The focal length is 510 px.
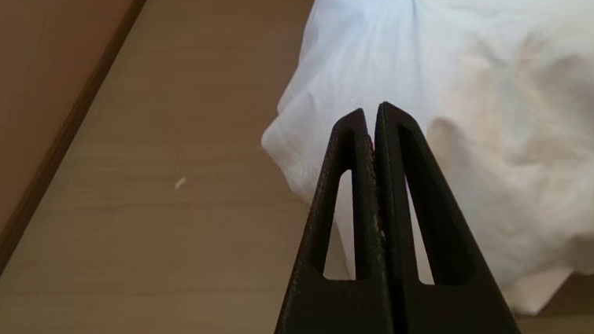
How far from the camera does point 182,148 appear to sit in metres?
1.161

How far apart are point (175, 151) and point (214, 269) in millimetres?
336

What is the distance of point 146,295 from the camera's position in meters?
0.906

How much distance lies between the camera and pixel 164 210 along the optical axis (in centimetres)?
103.9

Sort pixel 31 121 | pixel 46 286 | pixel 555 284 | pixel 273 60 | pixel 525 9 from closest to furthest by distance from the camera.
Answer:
pixel 525 9 < pixel 555 284 < pixel 46 286 < pixel 31 121 < pixel 273 60

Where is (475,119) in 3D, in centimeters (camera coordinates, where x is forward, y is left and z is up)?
(42.4, -15.1, 4.1)

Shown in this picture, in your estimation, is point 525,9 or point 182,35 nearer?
point 525,9

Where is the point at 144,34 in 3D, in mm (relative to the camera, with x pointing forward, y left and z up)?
(1505, 443, 387)

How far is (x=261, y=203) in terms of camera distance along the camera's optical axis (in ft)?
3.396

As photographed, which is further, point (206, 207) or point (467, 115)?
point (206, 207)

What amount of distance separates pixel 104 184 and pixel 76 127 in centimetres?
21.2

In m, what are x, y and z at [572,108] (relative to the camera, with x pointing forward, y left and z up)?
(0.414, -0.232, 0.050)

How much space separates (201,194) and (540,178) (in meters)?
0.753

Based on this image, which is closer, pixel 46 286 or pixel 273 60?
pixel 46 286

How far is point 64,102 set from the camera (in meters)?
1.196

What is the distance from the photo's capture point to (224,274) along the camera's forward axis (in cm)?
92.3

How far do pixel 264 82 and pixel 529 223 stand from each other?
3.167 ft

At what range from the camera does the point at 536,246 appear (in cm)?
42.9

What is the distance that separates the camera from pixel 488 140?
42.3 cm

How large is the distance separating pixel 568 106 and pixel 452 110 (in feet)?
0.317

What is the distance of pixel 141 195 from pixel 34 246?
21.2 centimetres

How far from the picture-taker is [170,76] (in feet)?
4.437

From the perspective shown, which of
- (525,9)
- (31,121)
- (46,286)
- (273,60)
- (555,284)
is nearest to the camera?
(525,9)
